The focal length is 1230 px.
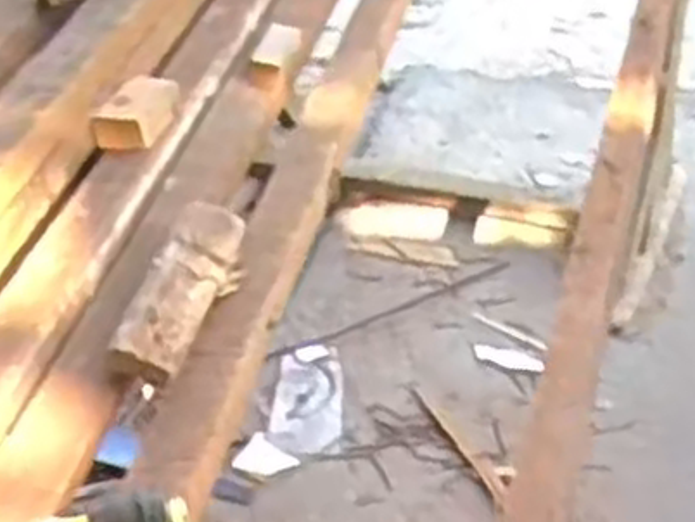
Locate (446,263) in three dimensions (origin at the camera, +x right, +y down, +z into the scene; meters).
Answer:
(0.193, 0.005, 2.396)

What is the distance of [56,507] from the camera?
946 mm

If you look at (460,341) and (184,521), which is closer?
(184,521)

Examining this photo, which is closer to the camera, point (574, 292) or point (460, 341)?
point (574, 292)

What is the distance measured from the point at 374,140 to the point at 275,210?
1.544 meters

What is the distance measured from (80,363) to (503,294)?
4.520 feet

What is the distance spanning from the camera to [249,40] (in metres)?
1.424

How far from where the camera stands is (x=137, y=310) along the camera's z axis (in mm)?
1048

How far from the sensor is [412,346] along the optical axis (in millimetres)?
2227

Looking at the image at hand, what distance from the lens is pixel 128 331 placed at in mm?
1033

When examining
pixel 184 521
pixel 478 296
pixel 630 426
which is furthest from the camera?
pixel 478 296

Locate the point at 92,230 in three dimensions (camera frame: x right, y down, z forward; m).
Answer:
(-0.240, -0.029, 1.171)

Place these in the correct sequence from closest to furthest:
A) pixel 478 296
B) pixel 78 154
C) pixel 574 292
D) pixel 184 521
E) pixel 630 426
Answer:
pixel 184 521, pixel 574 292, pixel 78 154, pixel 630 426, pixel 478 296

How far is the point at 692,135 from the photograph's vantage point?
2745 mm

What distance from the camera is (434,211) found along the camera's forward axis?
8.220 ft

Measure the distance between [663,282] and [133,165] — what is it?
1323mm

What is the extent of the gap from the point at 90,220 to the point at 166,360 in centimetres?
21.8

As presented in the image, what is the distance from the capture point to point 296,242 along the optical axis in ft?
3.889

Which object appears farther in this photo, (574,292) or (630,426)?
(630,426)

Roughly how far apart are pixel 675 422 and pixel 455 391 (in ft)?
1.211

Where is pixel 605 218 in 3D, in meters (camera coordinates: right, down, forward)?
(0.238, -0.039, 1.132)

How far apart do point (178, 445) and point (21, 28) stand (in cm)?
56.1

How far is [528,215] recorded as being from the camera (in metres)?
2.484
